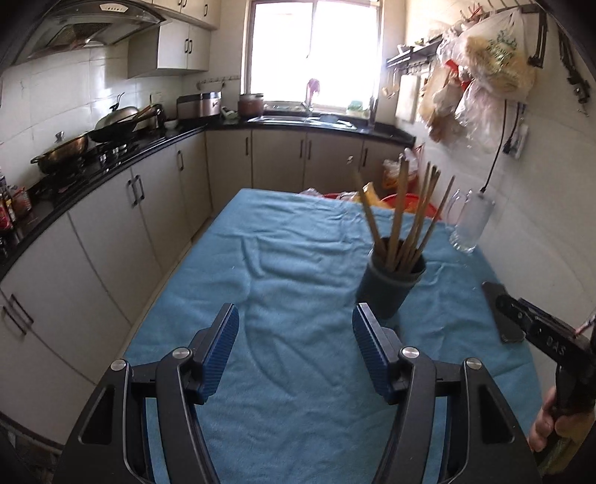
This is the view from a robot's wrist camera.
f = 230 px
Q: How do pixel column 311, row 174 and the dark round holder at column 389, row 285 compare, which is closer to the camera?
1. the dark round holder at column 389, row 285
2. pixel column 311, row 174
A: 1.
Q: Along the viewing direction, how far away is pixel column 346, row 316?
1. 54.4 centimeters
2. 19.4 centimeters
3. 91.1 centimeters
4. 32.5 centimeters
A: 4.
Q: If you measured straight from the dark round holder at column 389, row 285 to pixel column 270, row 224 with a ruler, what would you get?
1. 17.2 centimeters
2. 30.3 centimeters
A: 2.
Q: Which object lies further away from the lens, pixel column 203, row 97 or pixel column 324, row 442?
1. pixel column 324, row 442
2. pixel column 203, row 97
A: 2.
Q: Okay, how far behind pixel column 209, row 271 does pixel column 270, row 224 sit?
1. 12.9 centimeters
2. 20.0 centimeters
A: 1.
